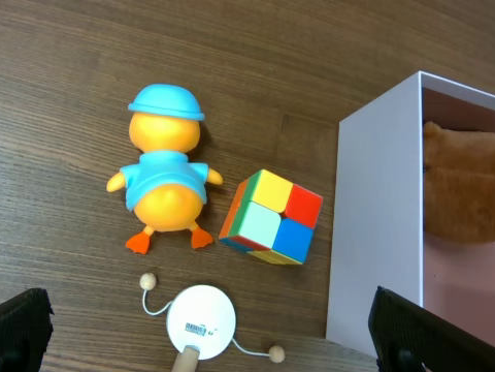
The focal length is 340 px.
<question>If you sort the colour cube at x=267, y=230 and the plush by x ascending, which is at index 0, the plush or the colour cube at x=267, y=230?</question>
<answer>the colour cube</answer>
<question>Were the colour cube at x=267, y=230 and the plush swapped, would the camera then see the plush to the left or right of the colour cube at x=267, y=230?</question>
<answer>left</answer>
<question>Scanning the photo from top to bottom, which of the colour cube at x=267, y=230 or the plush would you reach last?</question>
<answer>the colour cube</answer>
